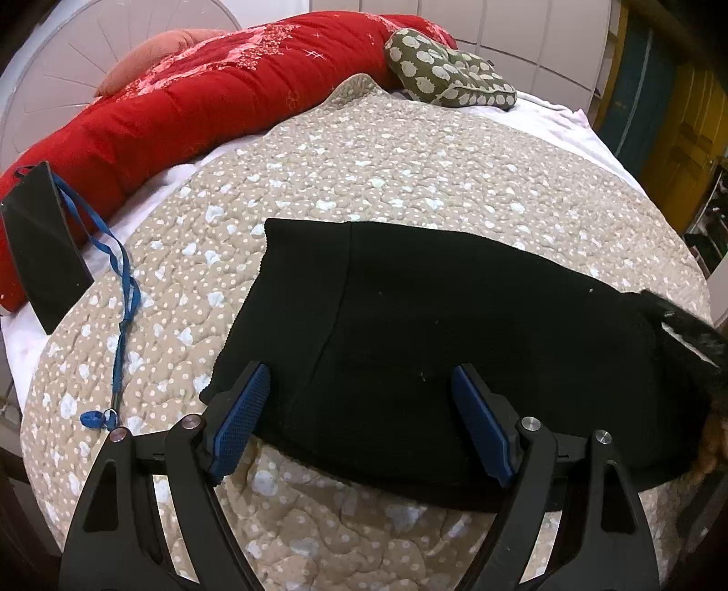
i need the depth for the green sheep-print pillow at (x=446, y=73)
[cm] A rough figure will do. Around 42 cm
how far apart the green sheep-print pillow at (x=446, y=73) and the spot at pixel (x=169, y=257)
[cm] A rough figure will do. Around 59 cm
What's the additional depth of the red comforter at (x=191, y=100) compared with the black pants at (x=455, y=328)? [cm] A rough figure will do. Around 9 cm
